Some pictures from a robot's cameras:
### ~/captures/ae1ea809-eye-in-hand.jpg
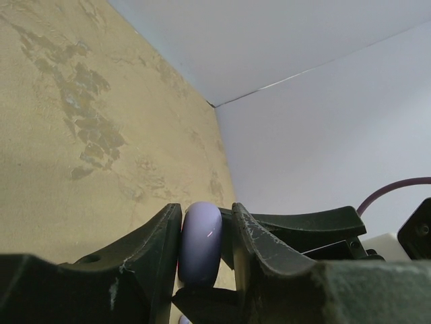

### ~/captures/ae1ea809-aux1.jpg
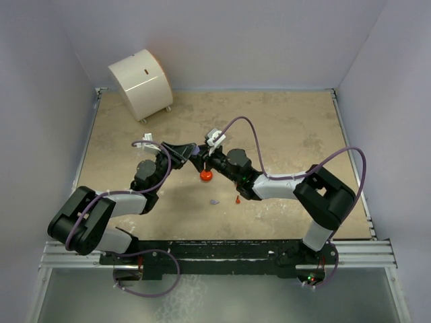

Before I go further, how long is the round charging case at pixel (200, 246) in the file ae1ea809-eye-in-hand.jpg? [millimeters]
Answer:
40 mm
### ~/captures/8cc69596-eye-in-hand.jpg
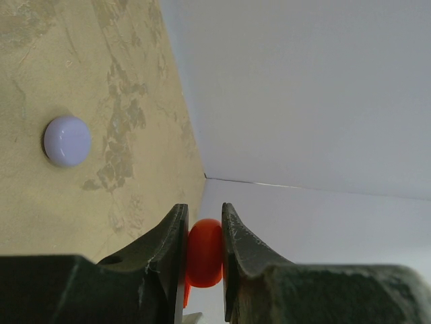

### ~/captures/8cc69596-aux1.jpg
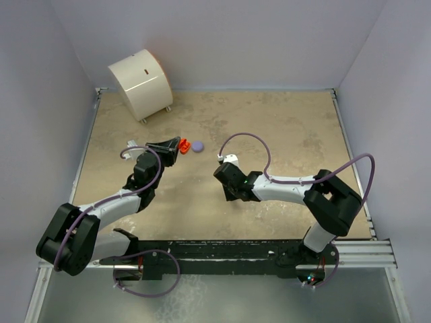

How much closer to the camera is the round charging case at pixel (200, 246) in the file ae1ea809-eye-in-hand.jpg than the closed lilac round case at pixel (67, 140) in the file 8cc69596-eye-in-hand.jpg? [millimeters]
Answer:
121 mm
